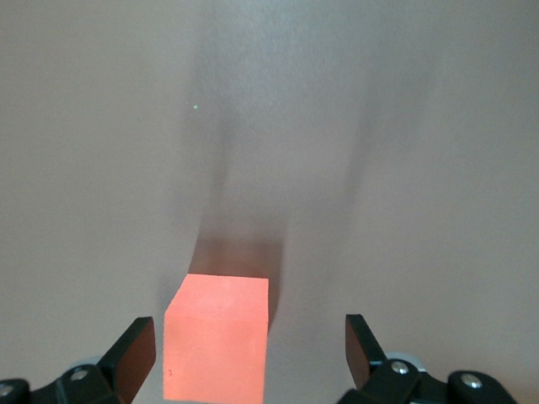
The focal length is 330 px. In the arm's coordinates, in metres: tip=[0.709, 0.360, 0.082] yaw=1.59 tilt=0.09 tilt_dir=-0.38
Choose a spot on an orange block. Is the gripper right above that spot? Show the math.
Orange block: at (218, 337)
Spot straight below the gripper: (259, 261)
Gap right in the image: about -0.020 m
Gap up in the image: about -0.021 m
Image right, in the arm's axes = (cos(yaw), sin(yaw)) = (cos(1.59), sin(1.59)) = (-0.019, 1.000)
Image up, in the arm's axes = (-sin(yaw), cos(yaw)) = (-1.000, -0.019)
Move = gap right * image right + gap up * image up = -0.020 * (-0.019, 1.000) + (-0.021) * (-1.000, -0.019) = (0.021, -0.020) m
Target = tip + move = (0.709, 0.360) + (0.021, -0.020) = (0.730, 0.340) m
Length of the move = sqrt(0.021^2 + (-0.020)^2) = 0.029 m
Lined up (within 0.02 m)? 0.029 >= 0.02, so no
